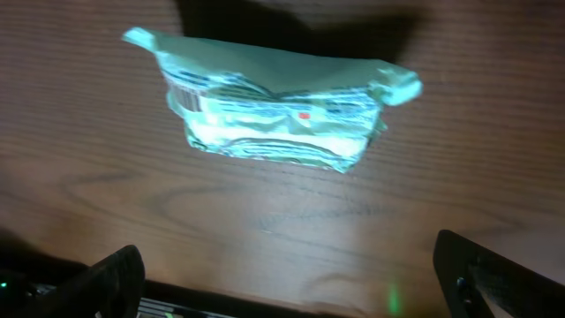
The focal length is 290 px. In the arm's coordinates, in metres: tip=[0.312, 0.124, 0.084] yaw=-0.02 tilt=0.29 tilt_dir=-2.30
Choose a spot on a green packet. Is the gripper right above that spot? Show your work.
Green packet: at (275, 105)
Where the gripper would land: (304, 150)
Error right in the image ≈ -0.013 m
Error up in the image ≈ 0.028 m
Image right, in the arm's axes = (cos(yaw), sin(yaw)) = (cos(-0.02), sin(-0.02)) = (1.000, -0.020)
Image up, in the arm's axes = (-sin(yaw), cos(yaw)) = (0.020, 1.000)
Move = error right · image right + error up · image up = -0.013 · (1.000, -0.020) + 0.028 · (0.020, 1.000) = (-0.012, 0.028) m
Goal = tip + move = (0.312, 0.124) + (-0.012, 0.028) = (0.300, 0.152) m
Length of the move = √((-0.012)² + 0.028²) = 0.030 m
Lined up (within 0.02 m)? 0.030 ≥ 0.02, so no
